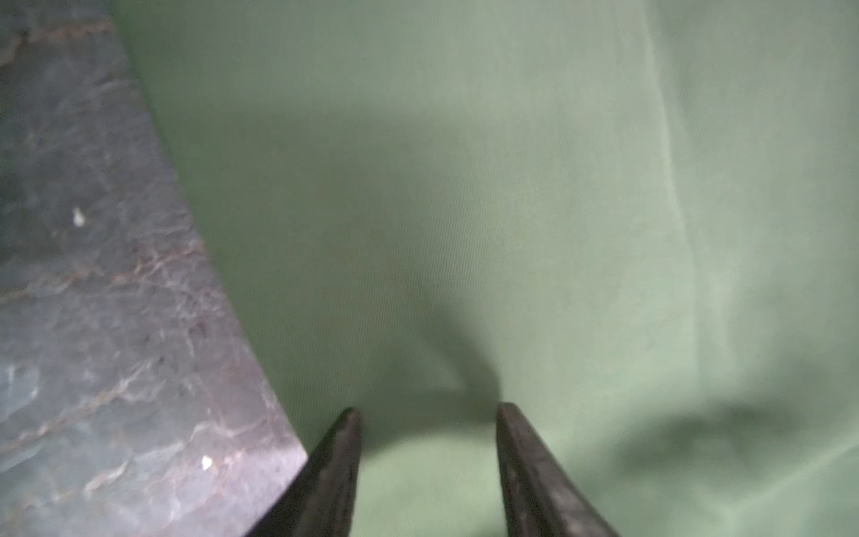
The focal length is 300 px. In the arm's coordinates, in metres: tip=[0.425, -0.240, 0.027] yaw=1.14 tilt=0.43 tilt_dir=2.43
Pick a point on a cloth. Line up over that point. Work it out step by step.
Cloth: pixel (532, 204)
Where the gripper would land: (427, 417)
Gap right in the picture ≈ 0.030 m
Gap up in the picture ≈ 0.066 m
Picture right, in the arm's axes = (cos(yaw), sin(yaw)) = (cos(1.14), sin(1.14)) = (0.418, 0.909)
Picture up, in the arm's axes = (-sin(yaw), cos(yaw)) = (-0.909, 0.418)
Move = gap right * picture right + gap up * picture up = 0.030 * (0.418, 0.909) + 0.066 * (-0.909, 0.418) = (-0.047, 0.055) m
New position = tip + move = (0.425, -0.240) + (-0.047, 0.055) = (0.378, -0.185) m
Length of the move = sqrt((-0.047)^2 + 0.055^2) = 0.072 m
Lined up before moving (within 0.02 m)? 0.072 >= 0.02, so no
